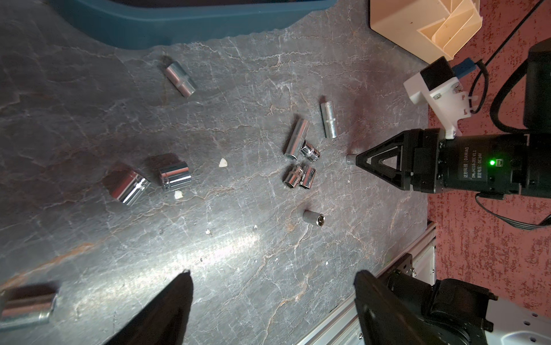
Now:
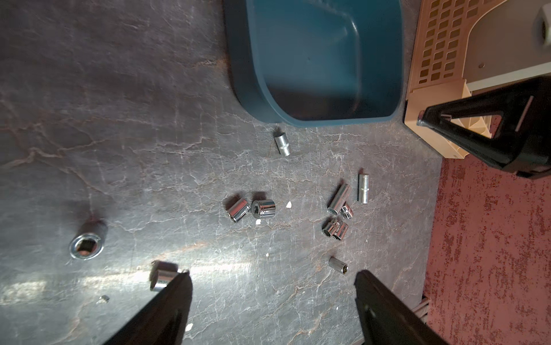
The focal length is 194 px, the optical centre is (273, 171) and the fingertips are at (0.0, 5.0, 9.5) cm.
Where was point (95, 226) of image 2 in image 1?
out of view
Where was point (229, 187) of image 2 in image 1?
[107, 160]
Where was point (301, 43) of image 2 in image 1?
out of view
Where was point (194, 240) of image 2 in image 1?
[72, 244]
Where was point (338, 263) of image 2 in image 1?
[315, 216]
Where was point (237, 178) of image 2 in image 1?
[118, 145]
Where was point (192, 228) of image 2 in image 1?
[59, 230]
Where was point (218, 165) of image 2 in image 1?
[72, 131]
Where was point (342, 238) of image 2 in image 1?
[314, 186]
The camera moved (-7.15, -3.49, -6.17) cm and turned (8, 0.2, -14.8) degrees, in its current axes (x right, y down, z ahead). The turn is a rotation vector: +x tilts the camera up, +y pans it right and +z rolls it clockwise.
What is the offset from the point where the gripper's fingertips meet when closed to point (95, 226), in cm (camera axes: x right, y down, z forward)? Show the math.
Match in image 1: out of view, so can't triangulate
Depth by eye ≈ 14.4 cm
Right of the camera ≈ -13.2 cm
Down from the camera ≈ 3.8 cm
Offset = (right, down, depth) - fingertips = (-13.2, 3.8, 14.4) - (0.0, 5.0, 9.5) = (-13.2, -1.2, 4.9) cm
If I closed now, would that point be between the fingertips? no
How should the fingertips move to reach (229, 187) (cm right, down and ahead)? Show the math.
Match in image 1: (107, 160)
Lens distortion: small
With the camera's turn undone = (107, 160) rotated by (-8, -0.2, 14.8) degrees = (113, 145)
Disparity in x = 113 - 229 = -116 px
Pixels from centre = 113 - 273 = -160 px
Depth = (focal length × move right - pixels from centre × move ahead) / disparity = (194 × (-7.15) - (-160) × (-6.17)) / (-116) = (-1387.1 - 987.2) / (-116) = -2374.3 / (-116) = 20.5 cm
Right of the camera = (x - centre x) × depth / focal length = (229 - 273) × 20.5 / 194 = -4.6 cm
Down from the camera = (y - centre y) × depth / focal length = (187 - 171) × 20.5 / 194 = 1.7 cm
Offset = (right, down, depth) - fingertips = (-4.6, 1.7, 20.5) - (0.0, 5.0, 9.5) = (-4.6, -3.3, 11.0) cm
If I closed now, would that point be between the fingertips? no
